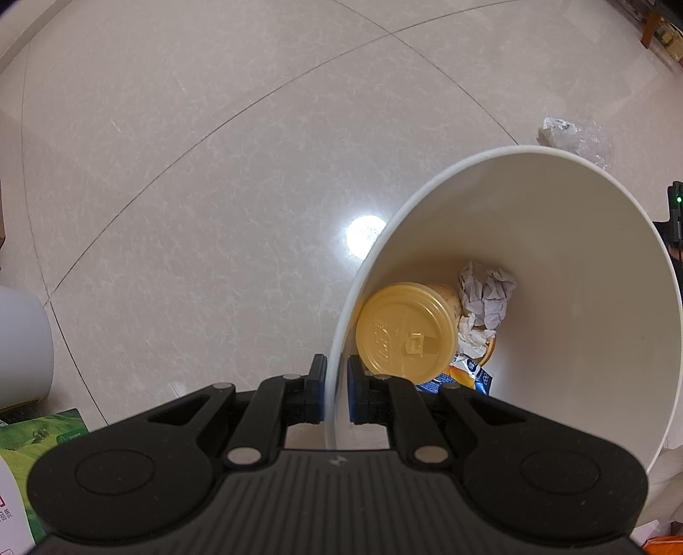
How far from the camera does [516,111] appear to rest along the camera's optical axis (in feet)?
1.370

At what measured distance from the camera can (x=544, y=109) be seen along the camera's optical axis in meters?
0.420

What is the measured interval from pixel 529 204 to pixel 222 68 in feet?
1.686

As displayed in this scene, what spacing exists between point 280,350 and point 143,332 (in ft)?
0.649

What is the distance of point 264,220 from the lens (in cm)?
39.3

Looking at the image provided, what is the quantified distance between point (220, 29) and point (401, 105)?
0.396 m

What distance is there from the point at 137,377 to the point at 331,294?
11.72 inches

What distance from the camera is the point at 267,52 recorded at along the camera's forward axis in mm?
423

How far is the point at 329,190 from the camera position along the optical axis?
0.398 meters

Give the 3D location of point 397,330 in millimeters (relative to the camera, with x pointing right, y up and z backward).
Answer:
(42, -31, -232)

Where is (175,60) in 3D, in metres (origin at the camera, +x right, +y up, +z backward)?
(-0.307, 0.424, -0.422)

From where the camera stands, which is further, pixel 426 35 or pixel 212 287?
pixel 426 35

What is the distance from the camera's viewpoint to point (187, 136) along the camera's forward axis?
1.328ft

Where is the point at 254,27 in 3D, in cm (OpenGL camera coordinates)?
(-16.0, 48.6, -43.1)

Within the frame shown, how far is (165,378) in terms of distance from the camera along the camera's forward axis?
1.213 feet

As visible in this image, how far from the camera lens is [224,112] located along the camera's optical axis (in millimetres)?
409

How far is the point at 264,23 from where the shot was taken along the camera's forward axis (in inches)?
17.01

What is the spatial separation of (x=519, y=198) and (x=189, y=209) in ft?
1.285

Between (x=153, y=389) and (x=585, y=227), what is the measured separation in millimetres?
498
